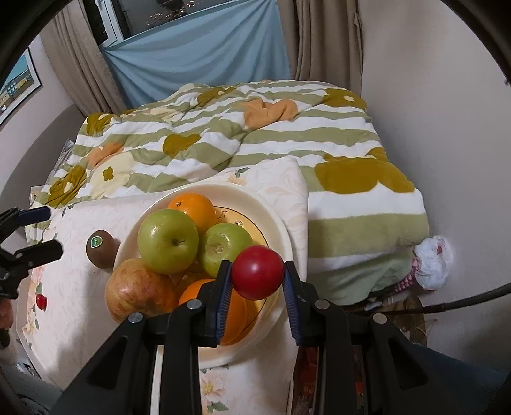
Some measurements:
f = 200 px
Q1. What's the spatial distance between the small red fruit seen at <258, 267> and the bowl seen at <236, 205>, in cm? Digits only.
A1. 12.6

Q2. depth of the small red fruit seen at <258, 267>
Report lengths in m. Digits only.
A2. 0.105

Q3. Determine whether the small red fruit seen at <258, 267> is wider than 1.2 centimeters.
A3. Yes

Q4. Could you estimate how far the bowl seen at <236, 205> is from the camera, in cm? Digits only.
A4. 22.1

